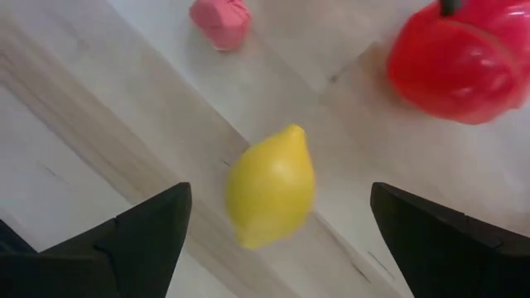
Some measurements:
- Per the end effector's camera, does it need to go up or down to point at the red pepper at [459, 64]?
- up
- Shift needed to aim at the yellow toy lemon at [271, 179], excluding any forward motion?
- 0.7 centimetres left / 0.0 centimetres up
- For this image, determine the depth of the yellow toy lemon at [271, 179].
- roughly 12.1 centimetres
- how much further forward from the jaw tips to the red pepper at [459, 64]
- roughly 1.1 centimetres
- Check: the red pepper at [459, 64] lies to the left of the end effector? (Y/N)
- N
